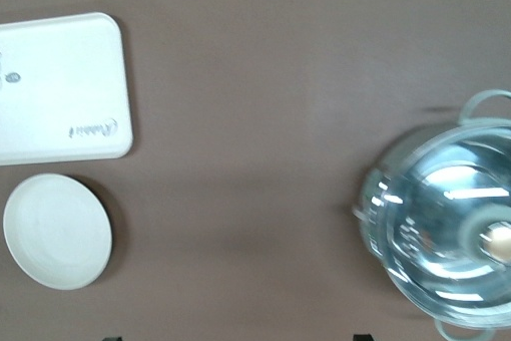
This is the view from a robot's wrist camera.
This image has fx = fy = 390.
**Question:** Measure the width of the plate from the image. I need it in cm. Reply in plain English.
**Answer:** Looks like 20cm.

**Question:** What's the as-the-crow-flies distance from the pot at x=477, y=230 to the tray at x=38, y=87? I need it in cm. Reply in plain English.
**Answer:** Best guess: 67cm.

